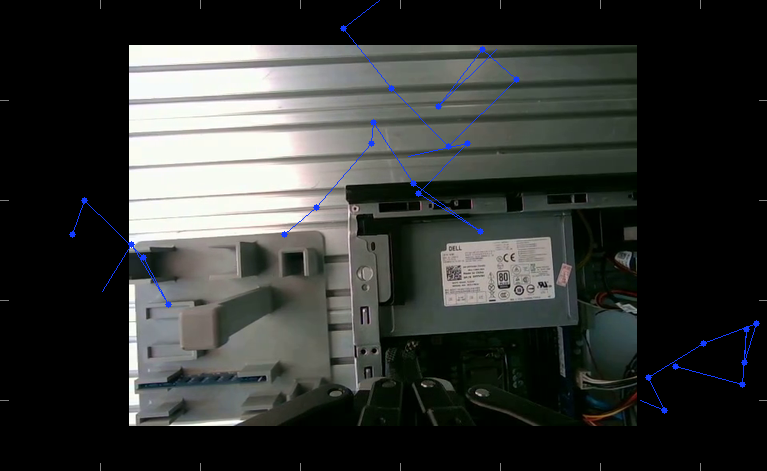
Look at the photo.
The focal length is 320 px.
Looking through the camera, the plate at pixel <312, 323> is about 36.2 cm away.
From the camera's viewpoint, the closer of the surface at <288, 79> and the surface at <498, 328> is the surface at <498, 328>.
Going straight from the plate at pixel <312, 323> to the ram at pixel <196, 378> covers 13.9 cm.
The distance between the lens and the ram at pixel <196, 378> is 34.4 cm.
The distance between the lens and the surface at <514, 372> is 35.2 cm.
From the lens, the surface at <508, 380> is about 34.9 cm away.
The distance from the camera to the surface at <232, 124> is 37.2 cm.
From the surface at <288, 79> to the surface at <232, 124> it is 8.5 cm.
